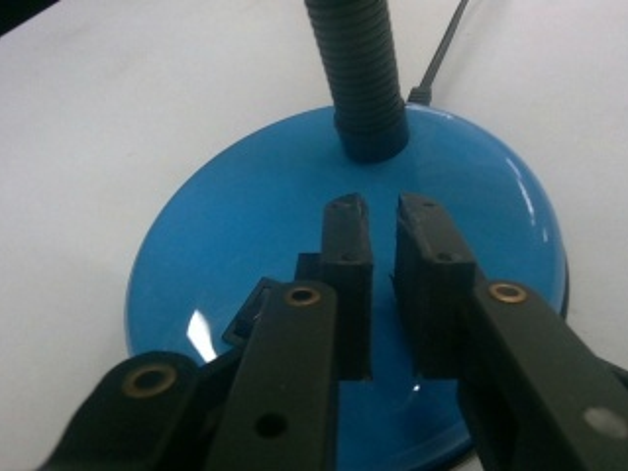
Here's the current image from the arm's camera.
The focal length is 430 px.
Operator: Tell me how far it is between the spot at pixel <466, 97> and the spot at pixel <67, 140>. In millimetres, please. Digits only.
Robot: 224
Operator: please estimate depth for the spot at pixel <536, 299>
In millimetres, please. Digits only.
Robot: 68
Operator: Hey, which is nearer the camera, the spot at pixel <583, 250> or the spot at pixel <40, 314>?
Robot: spot at pixel <583, 250>
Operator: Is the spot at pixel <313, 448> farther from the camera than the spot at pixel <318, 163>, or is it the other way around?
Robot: spot at pixel <318, 163>
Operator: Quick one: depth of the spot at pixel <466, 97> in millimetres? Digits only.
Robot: 192
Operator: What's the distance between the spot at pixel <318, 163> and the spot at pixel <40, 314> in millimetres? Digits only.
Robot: 123
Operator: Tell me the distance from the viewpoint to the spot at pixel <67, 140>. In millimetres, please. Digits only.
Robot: 260
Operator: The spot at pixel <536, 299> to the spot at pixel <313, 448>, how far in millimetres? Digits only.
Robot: 45
